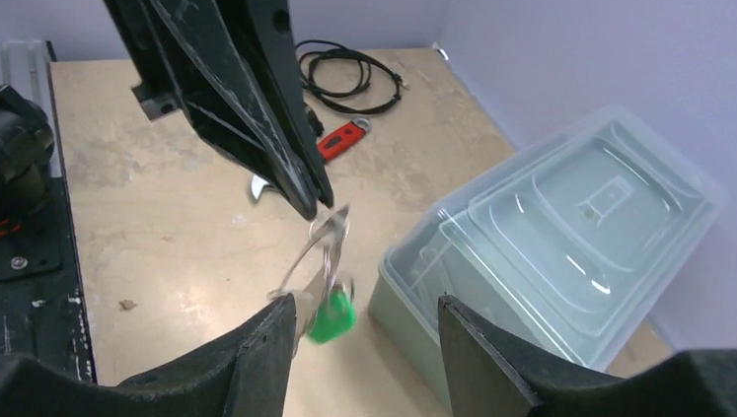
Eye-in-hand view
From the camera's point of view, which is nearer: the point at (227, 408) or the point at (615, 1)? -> The point at (227, 408)
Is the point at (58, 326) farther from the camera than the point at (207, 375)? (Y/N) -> Y
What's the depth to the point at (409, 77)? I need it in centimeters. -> ~86.3 centimetres
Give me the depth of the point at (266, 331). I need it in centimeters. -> ~9.9 centimetres
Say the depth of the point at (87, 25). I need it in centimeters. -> ~64.0 centimetres
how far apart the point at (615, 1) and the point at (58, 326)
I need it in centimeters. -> ~82.9 centimetres
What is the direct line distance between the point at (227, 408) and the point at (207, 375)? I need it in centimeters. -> ~0.8 centimetres
